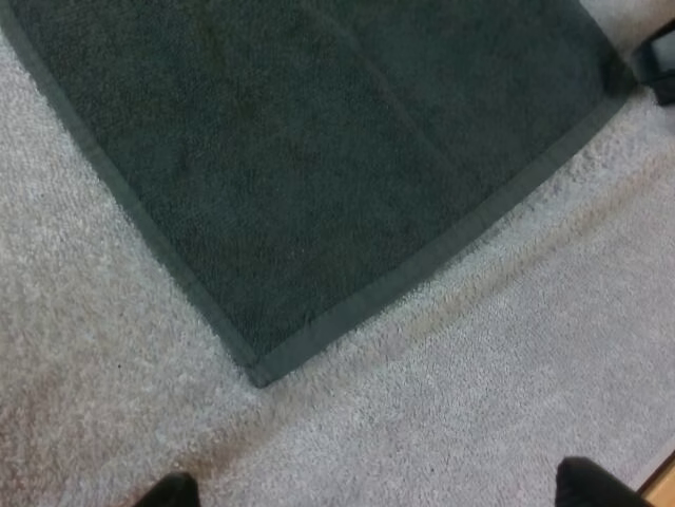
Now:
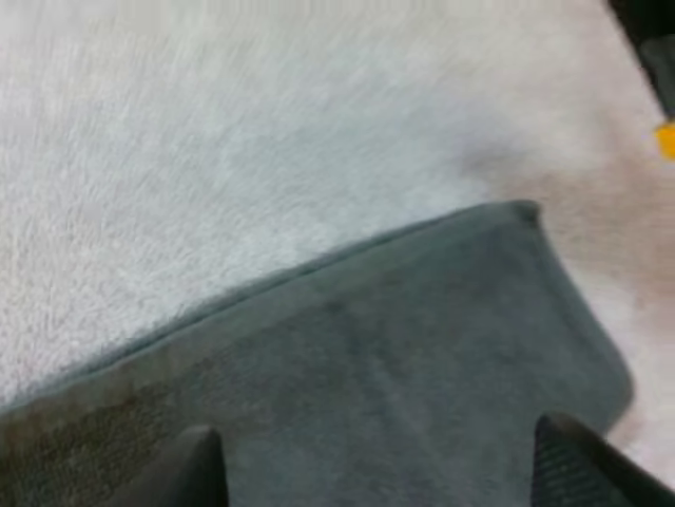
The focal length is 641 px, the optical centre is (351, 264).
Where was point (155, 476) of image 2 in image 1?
on the gripper
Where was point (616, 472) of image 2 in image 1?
on the gripper
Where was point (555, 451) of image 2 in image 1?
on the gripper
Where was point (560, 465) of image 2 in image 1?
on the gripper
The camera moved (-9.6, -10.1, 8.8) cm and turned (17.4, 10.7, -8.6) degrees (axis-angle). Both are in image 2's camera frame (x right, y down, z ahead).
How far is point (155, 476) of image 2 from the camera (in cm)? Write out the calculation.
In image 1: it moves with the camera, so can't triangulate
Depth ≈ 7.0 cm
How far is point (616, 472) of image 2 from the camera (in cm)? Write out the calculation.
In image 1: it moves with the camera, so can't triangulate
Depth ≈ 7.8 cm
